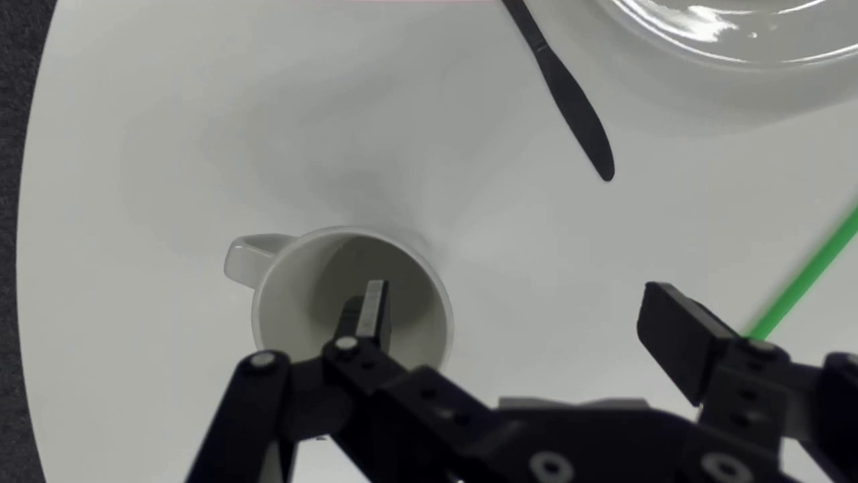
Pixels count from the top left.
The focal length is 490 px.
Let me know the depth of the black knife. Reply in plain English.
The black knife appears at a camera distance of 0.291 m.
